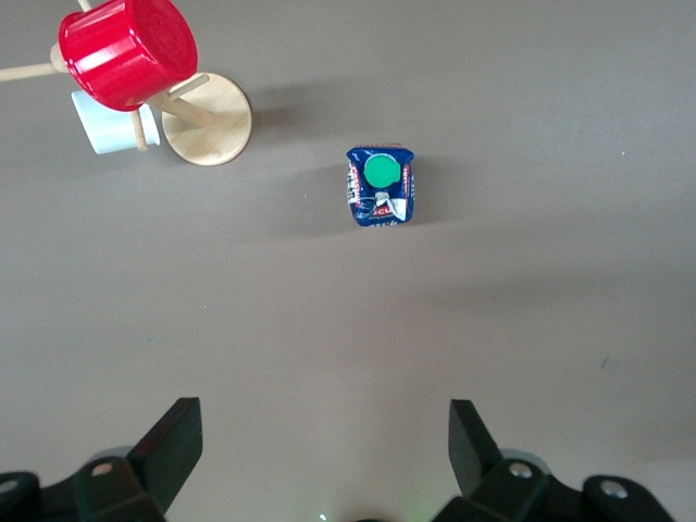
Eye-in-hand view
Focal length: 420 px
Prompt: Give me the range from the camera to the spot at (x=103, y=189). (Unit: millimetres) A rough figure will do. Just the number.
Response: 620

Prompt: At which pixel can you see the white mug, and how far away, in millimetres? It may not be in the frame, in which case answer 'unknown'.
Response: (x=109, y=124), 418 mm

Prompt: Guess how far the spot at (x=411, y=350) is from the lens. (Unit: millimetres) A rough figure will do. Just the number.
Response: 650

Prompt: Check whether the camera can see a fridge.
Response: No

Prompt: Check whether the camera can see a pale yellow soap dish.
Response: No

